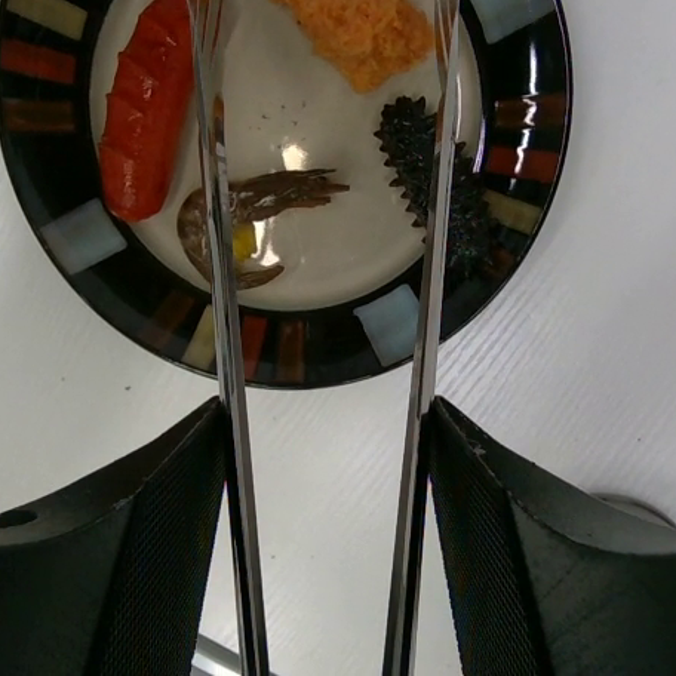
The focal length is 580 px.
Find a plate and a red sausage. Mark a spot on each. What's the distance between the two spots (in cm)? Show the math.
Plate: pixel (21, 113), depth ≈ 22.6 cm
Red sausage: pixel (147, 98), depth ≈ 21.7 cm
Difference across the image ≈ 5.3 cm
Depth difference = 22.6 - 21.7 = 0.9 cm
Straight-line distance = √(difference across the image² + depth difference²) = √(5.3² + 0.9²) = 5.4 cm
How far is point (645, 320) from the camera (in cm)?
26.7
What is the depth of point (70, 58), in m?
0.227
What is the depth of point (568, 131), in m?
0.223
